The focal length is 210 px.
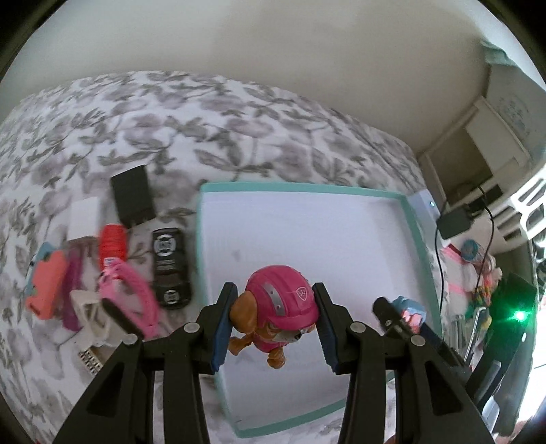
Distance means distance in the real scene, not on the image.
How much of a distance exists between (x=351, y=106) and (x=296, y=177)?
1.000ft

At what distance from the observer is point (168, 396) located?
0.139 ft

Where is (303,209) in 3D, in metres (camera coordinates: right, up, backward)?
(0.036, 0.029, -0.235)

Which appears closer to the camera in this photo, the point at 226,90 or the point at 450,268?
the point at 226,90

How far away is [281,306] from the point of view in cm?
9.0

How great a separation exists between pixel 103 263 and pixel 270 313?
0.155 metres

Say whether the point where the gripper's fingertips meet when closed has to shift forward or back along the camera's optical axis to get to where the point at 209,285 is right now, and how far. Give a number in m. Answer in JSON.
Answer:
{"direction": "forward", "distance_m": 0.047}

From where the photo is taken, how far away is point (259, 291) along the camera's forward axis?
0.096 m

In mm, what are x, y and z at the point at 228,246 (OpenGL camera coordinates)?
(-41, -11, -196)

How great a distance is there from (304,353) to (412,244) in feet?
0.729

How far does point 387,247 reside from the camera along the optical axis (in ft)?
0.842

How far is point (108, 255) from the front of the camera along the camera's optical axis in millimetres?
142

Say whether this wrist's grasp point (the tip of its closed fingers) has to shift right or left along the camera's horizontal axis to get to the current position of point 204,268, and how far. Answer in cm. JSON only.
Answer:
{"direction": "left", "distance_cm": 6.1}

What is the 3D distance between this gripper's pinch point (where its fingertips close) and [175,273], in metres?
0.080

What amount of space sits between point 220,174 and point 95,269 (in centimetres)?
17.1

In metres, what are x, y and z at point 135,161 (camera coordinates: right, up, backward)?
(-0.164, 0.088, -0.201)

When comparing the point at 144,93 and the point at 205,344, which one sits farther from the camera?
the point at 144,93

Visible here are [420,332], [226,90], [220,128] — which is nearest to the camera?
[420,332]

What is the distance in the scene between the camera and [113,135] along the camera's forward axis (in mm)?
203

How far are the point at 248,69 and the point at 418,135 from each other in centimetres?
46.3

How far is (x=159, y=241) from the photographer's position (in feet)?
0.510

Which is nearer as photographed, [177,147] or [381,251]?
[177,147]

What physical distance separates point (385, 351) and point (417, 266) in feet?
0.834

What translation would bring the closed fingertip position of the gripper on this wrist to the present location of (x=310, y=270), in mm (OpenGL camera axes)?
(39, -2, -80)

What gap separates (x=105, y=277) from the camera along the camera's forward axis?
115mm

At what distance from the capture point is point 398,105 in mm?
365

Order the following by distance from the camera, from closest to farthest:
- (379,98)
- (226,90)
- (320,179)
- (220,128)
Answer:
(220,128) → (320,179) → (226,90) → (379,98)
